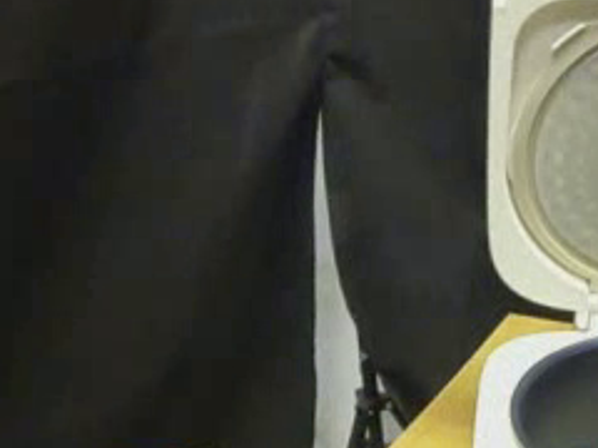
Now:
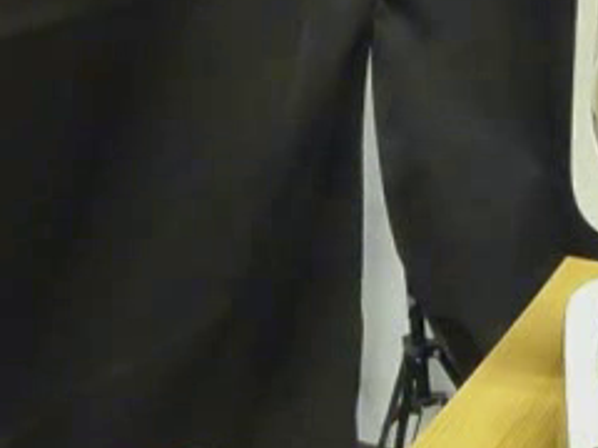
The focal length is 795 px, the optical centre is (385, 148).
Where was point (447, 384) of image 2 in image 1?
[394, 435]
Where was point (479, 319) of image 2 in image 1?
[426, 373]
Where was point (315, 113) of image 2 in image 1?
[265, 170]
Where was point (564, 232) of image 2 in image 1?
[500, 291]
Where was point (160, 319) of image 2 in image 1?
[109, 368]
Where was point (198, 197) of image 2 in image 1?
[146, 251]
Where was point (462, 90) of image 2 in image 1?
[408, 147]
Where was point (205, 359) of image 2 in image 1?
[154, 408]
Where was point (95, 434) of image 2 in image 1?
out of view
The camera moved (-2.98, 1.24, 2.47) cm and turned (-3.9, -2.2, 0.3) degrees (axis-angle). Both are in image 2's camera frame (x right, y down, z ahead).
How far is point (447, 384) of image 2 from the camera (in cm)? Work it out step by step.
In image 1: (394, 435)
Lens distortion: too large to triangulate
Depth by eye ≈ 127.2 cm
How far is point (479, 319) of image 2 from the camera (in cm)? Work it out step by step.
In image 1: (426, 373)
Lens distortion: too large to triangulate
Depth by eye ≈ 116.5 cm
